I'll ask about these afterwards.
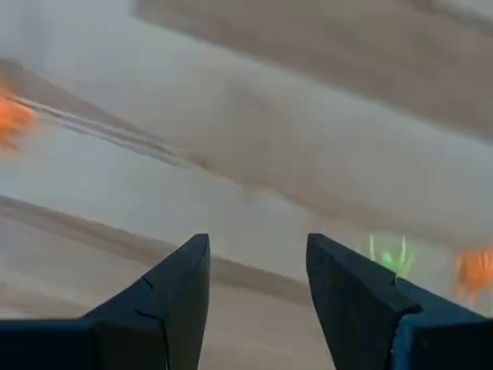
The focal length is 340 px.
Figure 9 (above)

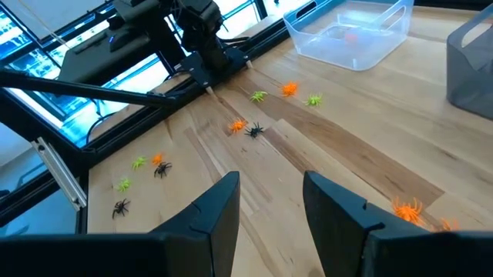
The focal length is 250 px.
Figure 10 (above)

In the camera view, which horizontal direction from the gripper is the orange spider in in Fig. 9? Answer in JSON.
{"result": "left"}
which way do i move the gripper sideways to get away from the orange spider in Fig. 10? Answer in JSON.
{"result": "left"}
